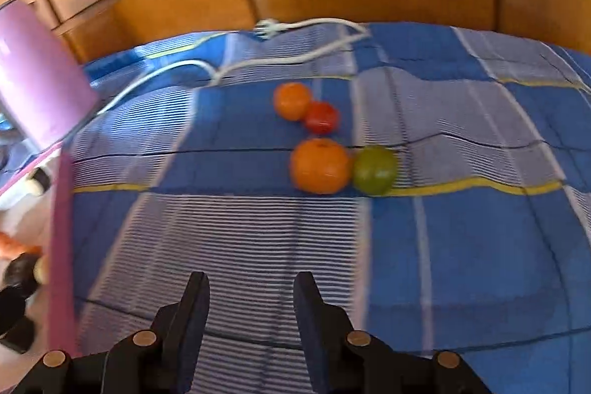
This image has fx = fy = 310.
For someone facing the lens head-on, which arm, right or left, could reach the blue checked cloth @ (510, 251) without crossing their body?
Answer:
Left
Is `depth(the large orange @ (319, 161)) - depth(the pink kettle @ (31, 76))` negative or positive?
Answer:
Negative
